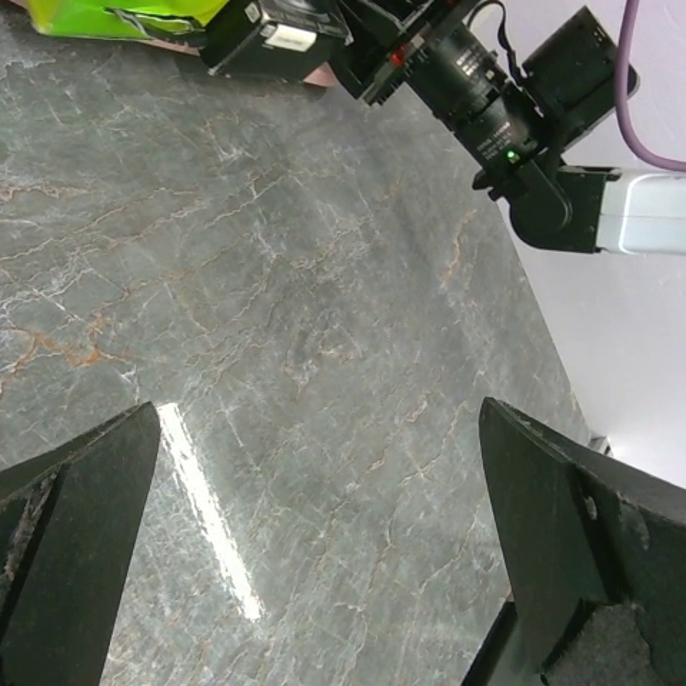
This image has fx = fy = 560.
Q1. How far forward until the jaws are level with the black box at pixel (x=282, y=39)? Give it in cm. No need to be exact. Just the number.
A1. 27

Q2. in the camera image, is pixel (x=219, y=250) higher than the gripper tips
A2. yes

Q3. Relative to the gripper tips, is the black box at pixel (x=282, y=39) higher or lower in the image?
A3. higher

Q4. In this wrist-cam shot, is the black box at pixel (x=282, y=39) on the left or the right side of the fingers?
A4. left

